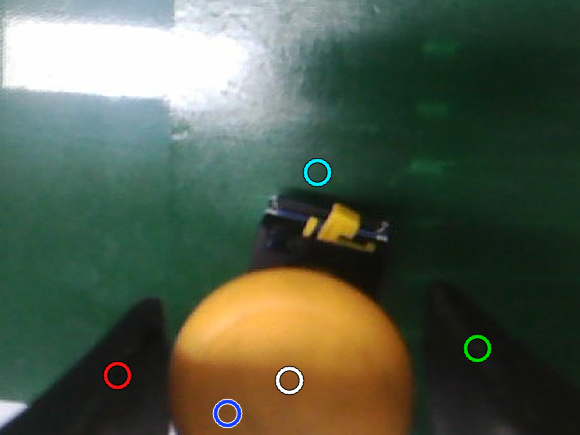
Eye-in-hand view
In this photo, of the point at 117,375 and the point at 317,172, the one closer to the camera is the point at 117,375.
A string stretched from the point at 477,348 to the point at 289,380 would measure 3.1 cm.
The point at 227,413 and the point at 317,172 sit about 7.6 cm from each other.
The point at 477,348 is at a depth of 9.1 cm.
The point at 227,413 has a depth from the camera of 10.6 cm.
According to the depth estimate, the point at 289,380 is 10.5 cm from the camera.
